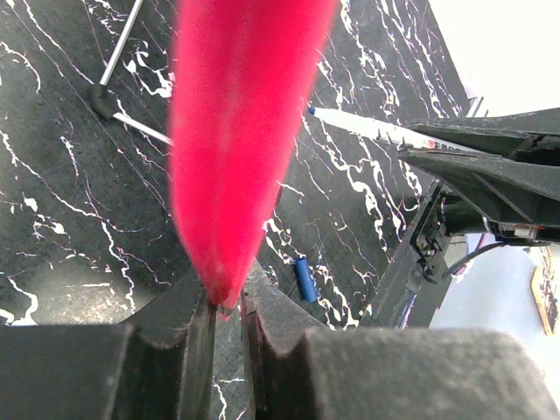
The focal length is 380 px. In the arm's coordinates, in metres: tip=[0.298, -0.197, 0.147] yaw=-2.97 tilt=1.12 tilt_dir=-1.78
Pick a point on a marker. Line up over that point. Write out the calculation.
Marker: pixel (377, 130)
Spot straight below the gripper: (107, 258)
Gap right in the image: about 0.091 m
Gap up in the image: about 0.068 m
Image right, in the arm's axes = (cos(yaw), sin(yaw)) = (cos(-2.97), sin(-2.97)) = (-0.985, -0.171)
Image up, in the arm's axes = (-sin(yaw), cos(yaw)) = (0.171, -0.985)
Move = gap right * image right + gap up * image up = 0.091 * (-0.985, -0.171) + 0.068 * (0.171, -0.985) = (-0.078, -0.083) m
New position = tip + move = (0.298, -0.197) + (-0.078, -0.083) = (0.220, -0.280) m
Length of the move = sqrt((-0.078)^2 + (-0.083)^2) = 0.114 m
Lined up before moving (within 0.02 m)? 0.114 >= 0.02, so no
